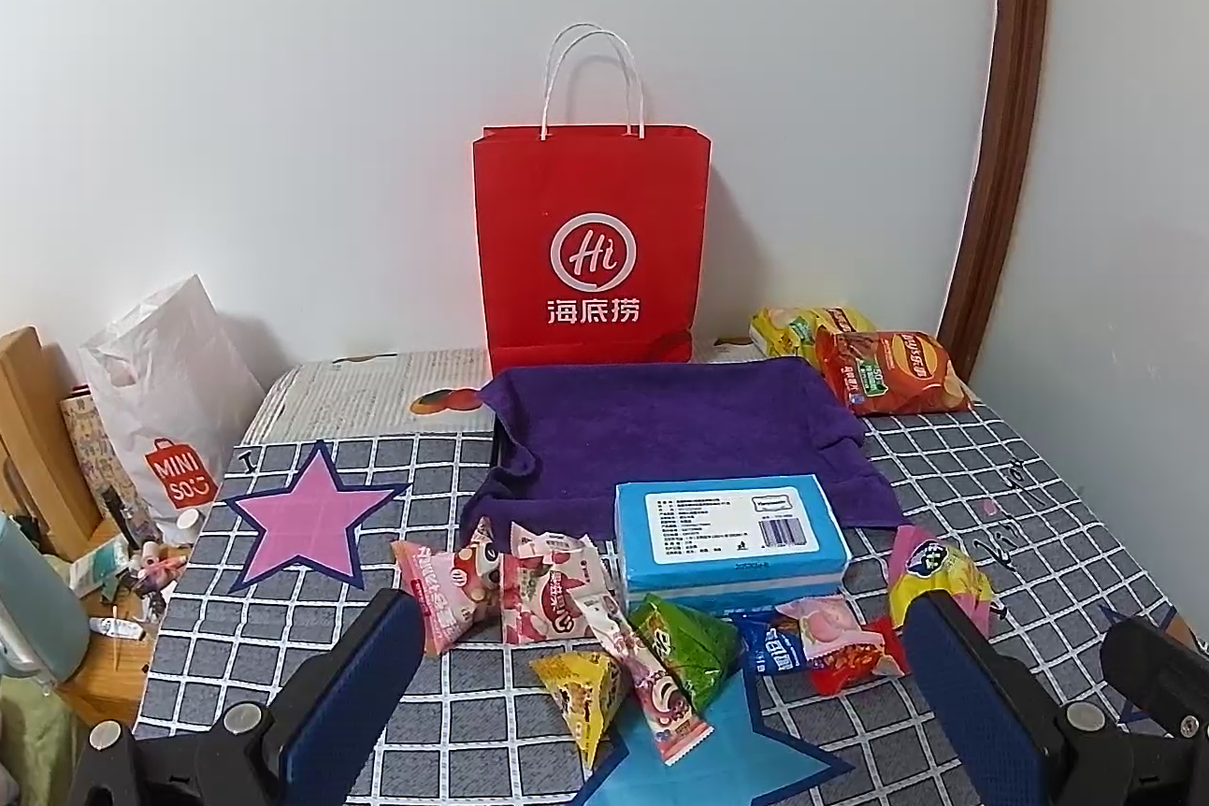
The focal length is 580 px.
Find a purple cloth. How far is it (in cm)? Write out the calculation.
Pixel: (583, 432)
Opposite edges: (498, 456), (862, 440)
Apparent size = √((862 − 498)² + (456 − 440)²) = 364 px
Real size ≈ 33.5 cm
Distance from the camera = focal length × real size ÷ apparent size = 580 × 33.5 ÷ 364 = 53.4 cm
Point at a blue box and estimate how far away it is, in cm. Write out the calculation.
Pixel: (750, 541)
Opposite edges: (619, 550), (843, 540)
Apparent size = √((843 − 619)² + (550 − 540)²) = 224 px
Real size ≈ 15.6 cm
Distance from the camera = focal length × real size ÷ apparent size = 580 × 15.6 ÷ 224 = 40.4 cm
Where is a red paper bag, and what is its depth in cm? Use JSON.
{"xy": [589, 217], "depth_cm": 52.1}
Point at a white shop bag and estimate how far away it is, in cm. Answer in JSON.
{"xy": [173, 390], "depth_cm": 46.1}
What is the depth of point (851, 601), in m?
0.410
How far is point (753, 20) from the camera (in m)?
0.536
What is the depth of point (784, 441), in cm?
57.0
